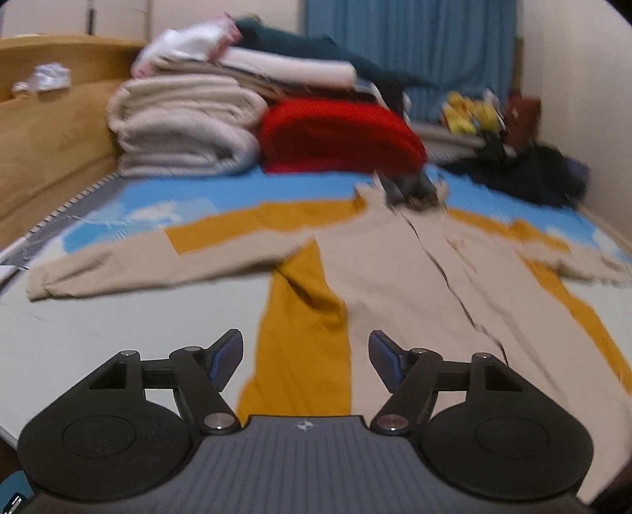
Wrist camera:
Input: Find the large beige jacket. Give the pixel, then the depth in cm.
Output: x=395, y=277, 44 centimeters
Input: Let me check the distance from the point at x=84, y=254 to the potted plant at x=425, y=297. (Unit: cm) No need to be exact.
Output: No potted plant visible
